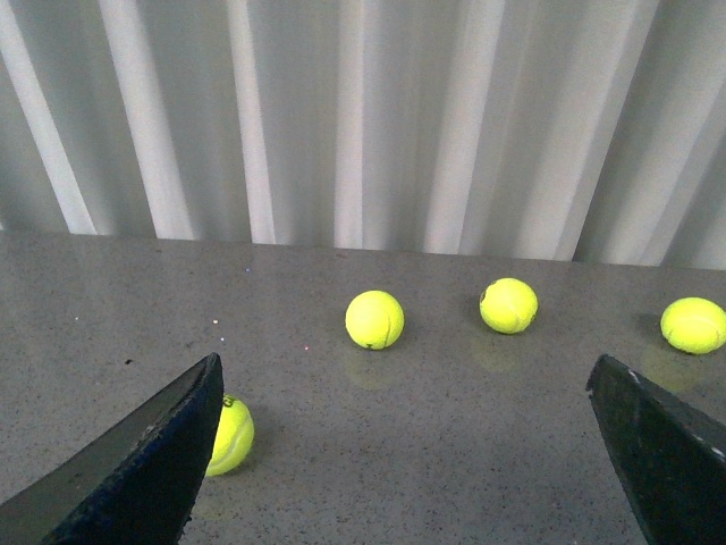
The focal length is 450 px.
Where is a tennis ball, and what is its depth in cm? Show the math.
Location: (692, 323)
Opposite edges: (693, 298), (693, 353)
Size in pixels = 353 - 298 = 55 px
Actual size ≈ 6.7 cm
Distance from the camera = focal length × actual size / size in pixels = 450 × 6.7 / 55 = 54.8 cm
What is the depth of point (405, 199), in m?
0.712
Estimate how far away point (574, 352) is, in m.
0.548
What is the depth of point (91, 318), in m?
0.553
